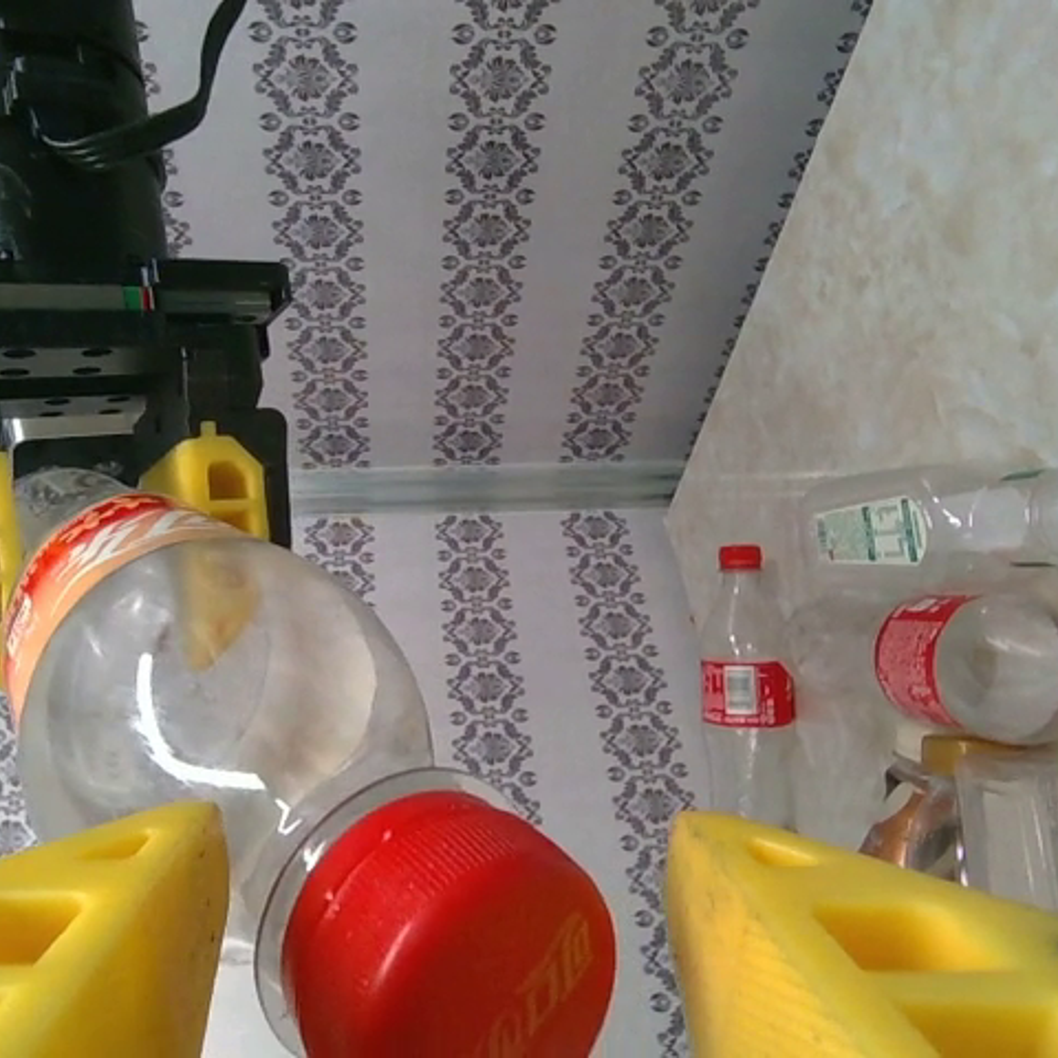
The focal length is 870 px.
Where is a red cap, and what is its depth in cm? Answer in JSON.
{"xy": [448, 935], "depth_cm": 7.4}
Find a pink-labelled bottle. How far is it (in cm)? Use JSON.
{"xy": [748, 684], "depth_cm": 60.5}
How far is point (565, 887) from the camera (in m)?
0.080
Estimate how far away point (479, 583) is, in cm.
86.4
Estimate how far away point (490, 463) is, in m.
0.907
